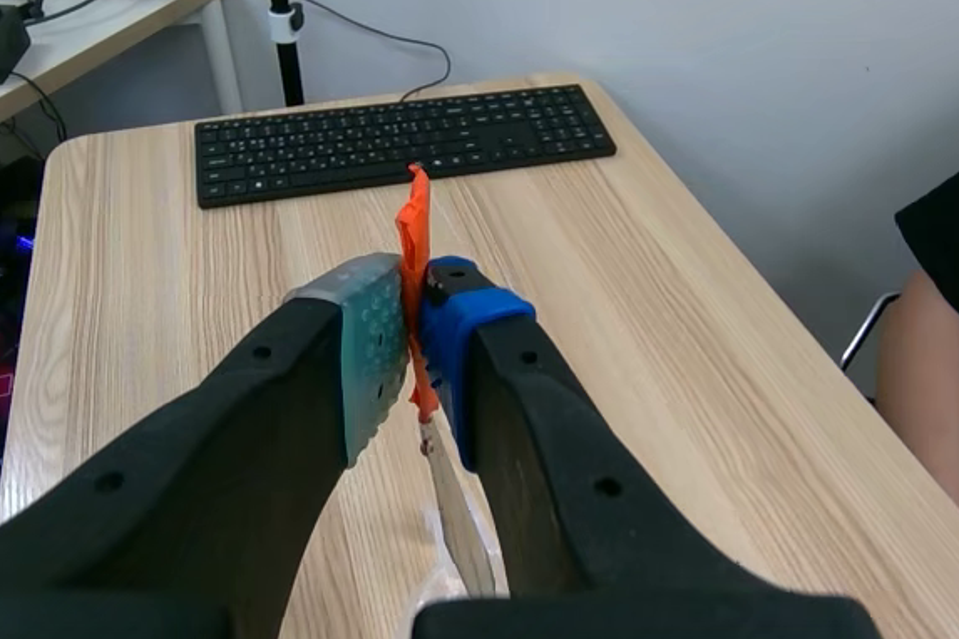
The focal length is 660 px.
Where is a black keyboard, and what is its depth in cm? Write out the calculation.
Location: (402, 144)
Opposite edges: (194, 166), (599, 115)
Span in the image = √((599 − 194)² + (166 − 115)²) = 408 px
Actual span ≈ 42.7 cm
Distance from the camera = focal length × actual span ÷ span in the image = 660 × 42.7 ÷ 408 = 69.1 cm
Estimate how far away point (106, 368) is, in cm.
48.5
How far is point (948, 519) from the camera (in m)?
0.445
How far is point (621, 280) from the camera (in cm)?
58.3
